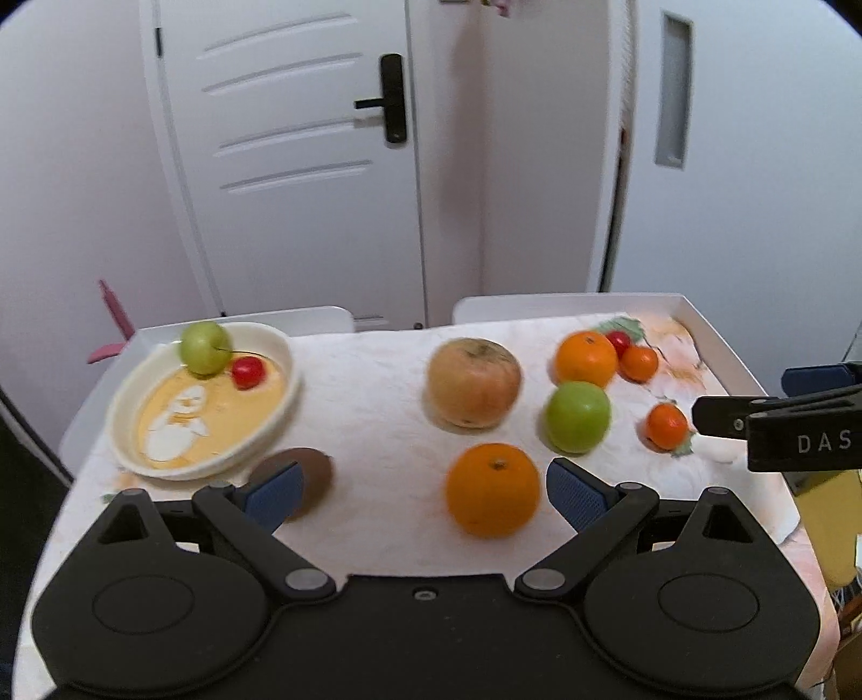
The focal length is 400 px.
need width of the large russet apple near (474, 383)
Report lengths in cm. Tell me briefly.
About 7.1 centimeters across.
What distance separates the red cherry tomato near (248, 373) from the camera in cm? Tell me briefly.
Around 35.2 centimeters.
Tell me the distance between the camera and the cream plate near (135, 399). Report lengths in cm. Tell me briefly.
Depth: 33.5 centimeters.
How far back from the lens is the large russet apple near (474, 383) in cm? Tell me briefly.
Its depth is about 28.3 centimeters.
The small green apple near (203, 348) is how far from the camera in cm? Tell me briefly.
Somewhere near 35.4 centimeters.
